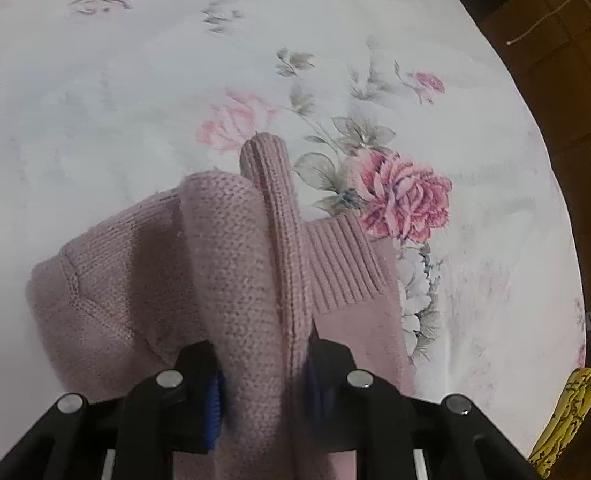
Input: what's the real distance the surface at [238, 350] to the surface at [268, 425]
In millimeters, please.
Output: 24 millimeters.
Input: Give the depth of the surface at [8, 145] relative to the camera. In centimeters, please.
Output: 21.2 centimeters.
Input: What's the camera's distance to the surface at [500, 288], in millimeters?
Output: 357 millimeters.
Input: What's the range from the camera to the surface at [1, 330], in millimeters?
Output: 187 millimeters.
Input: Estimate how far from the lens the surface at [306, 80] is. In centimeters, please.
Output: 32.4 centimeters.
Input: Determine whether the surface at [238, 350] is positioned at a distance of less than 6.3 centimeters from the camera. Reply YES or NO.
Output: NO.
